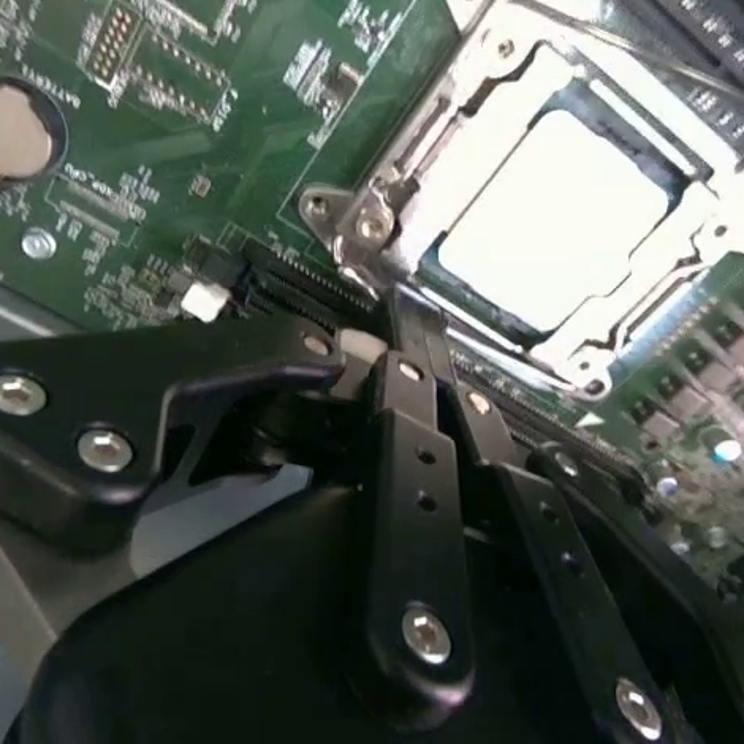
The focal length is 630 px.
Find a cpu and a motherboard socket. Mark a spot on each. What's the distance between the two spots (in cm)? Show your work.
Cpu: pixel (561, 206), depth ≈ 14.5 cm
Motherboard socket: pixel (394, 174), depth ≈ 14.3 cm
Difference in the image plane ≈ 3.9 cm
Depth difference = 14.5 - 14.3 = 0.2 cm
Distance = √(difference in the image plane² + depth difference²) = √(3.9² + 0.2²) = 3.9 cm
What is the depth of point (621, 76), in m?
0.136
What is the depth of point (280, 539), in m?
0.078
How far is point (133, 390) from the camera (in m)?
0.083
